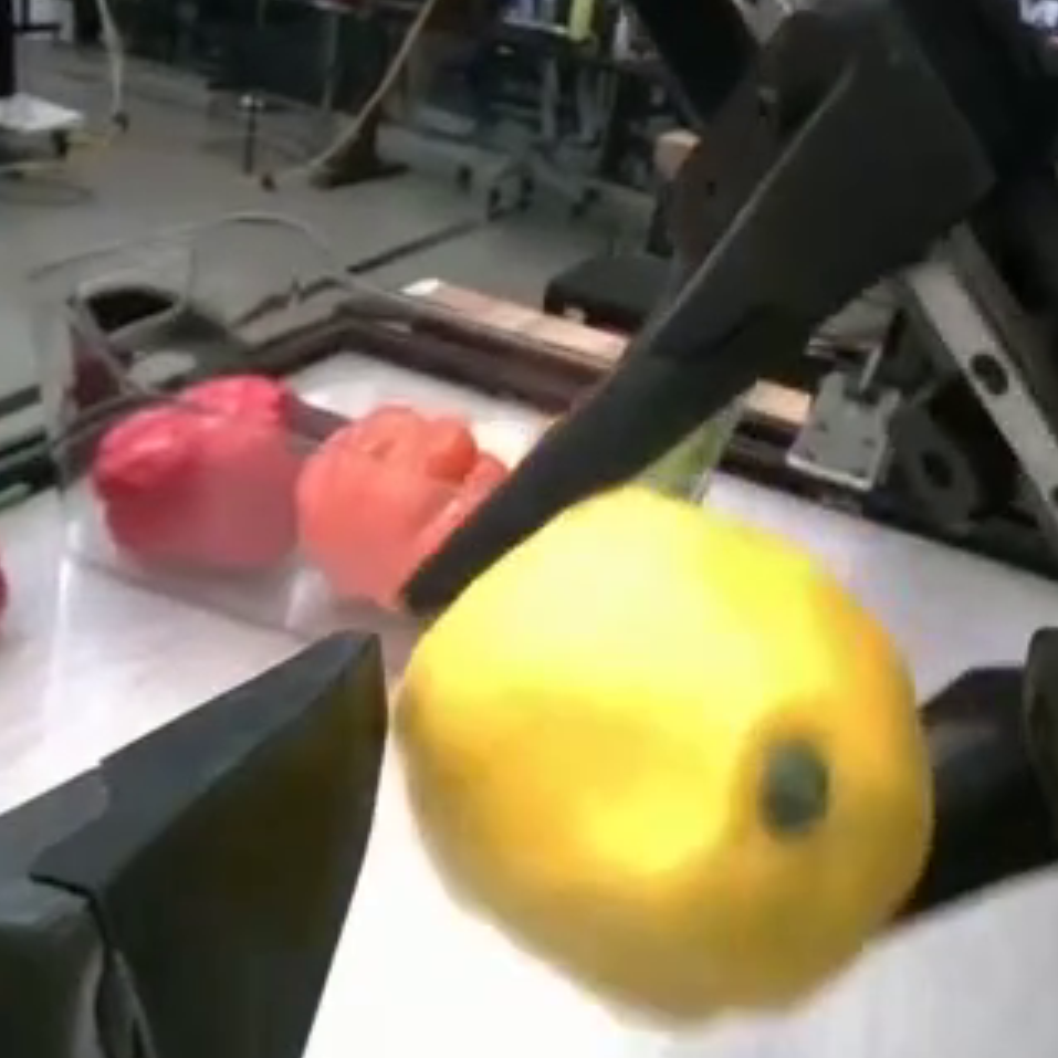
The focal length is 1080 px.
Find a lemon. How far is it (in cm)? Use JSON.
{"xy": [658, 731], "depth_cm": 10.0}
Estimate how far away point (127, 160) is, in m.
4.302
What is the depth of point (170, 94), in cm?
485.2
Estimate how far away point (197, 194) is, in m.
4.099
